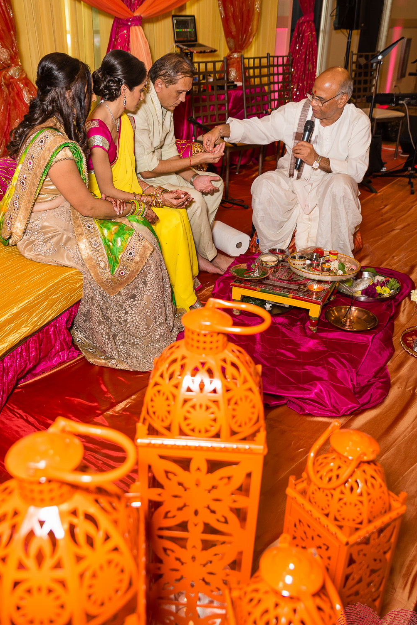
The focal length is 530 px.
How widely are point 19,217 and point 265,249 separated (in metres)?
1.73

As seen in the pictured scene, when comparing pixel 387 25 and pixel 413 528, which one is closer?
pixel 413 528

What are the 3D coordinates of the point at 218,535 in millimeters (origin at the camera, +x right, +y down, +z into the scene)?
(20, 447, 1075)

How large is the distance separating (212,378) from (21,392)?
1.47 metres

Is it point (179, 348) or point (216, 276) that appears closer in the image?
point (179, 348)

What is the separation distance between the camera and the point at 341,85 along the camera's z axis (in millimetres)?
3125

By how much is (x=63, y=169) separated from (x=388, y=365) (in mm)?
1687

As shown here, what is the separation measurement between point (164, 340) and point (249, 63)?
4807 millimetres

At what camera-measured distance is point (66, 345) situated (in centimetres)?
241

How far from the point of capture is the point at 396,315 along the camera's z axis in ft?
9.64

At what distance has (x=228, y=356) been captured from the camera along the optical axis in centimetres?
101

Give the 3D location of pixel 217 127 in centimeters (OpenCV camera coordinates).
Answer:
(6, -120, 345)

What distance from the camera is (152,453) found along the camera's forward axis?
1014mm

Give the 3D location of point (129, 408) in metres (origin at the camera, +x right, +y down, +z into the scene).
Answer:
(-0.32, 0.39, 2.14)

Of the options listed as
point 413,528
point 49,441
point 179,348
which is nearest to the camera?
point 49,441

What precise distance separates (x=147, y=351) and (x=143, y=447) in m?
1.43

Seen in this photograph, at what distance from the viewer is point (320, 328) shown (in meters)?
2.66

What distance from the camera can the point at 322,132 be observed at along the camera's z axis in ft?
11.1

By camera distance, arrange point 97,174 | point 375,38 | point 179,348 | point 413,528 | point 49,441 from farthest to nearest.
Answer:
point 375,38
point 97,174
point 413,528
point 179,348
point 49,441

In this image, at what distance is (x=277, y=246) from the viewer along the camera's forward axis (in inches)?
139

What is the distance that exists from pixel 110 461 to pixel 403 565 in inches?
37.9

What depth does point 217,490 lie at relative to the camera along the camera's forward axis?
1050 millimetres

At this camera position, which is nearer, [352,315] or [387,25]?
[352,315]
